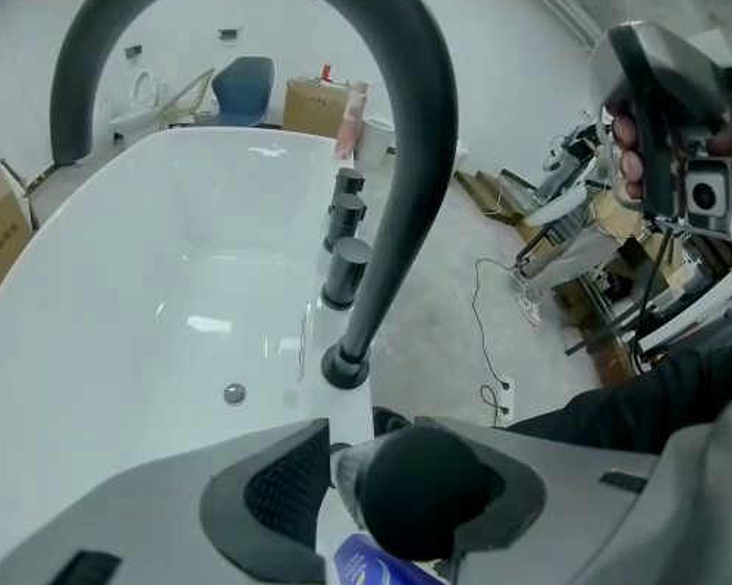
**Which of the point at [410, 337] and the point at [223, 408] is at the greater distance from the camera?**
the point at [410, 337]

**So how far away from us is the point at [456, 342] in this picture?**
approximately 106.9 centimetres

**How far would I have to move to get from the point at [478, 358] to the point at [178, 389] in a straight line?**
approximately 128.0 centimetres

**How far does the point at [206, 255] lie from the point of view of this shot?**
approximately 76.6 centimetres

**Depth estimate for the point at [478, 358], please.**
approximately 104.6 centimetres

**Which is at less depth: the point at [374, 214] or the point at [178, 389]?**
the point at [178, 389]

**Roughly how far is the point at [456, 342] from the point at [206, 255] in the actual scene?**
approximately 121.4 centimetres

